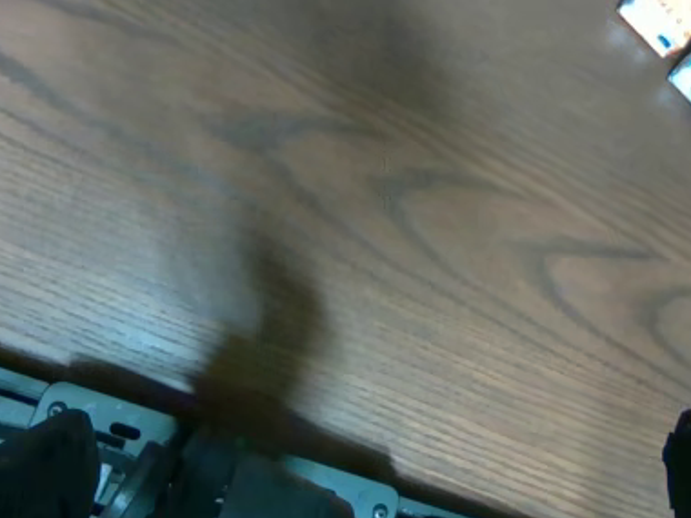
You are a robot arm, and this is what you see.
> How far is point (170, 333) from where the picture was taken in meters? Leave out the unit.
0.343
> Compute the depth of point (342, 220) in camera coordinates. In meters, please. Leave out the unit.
0.369
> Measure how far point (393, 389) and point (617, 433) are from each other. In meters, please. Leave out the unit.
0.166
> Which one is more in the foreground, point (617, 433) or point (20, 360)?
point (20, 360)
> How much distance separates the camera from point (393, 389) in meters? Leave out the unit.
0.370
